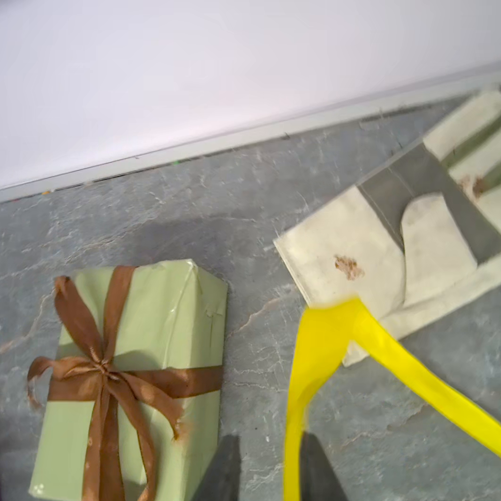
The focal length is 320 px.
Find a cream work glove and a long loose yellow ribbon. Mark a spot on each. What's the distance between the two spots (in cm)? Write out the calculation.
Cream work glove: pixel (423, 234), depth ≈ 27.3 cm
Long loose yellow ribbon: pixel (423, 382), depth ≈ 25.1 cm
Gap in the image plane ≈ 11.2 cm
Depth gap = 27.3 - 25.1 = 2.2 cm
Distance = √(gap in the image plane² + depth gap²) = √(11.2² + 2.2²) = 11.4 cm
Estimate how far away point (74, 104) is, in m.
0.344
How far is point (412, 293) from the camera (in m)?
0.264
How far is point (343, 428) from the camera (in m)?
0.261
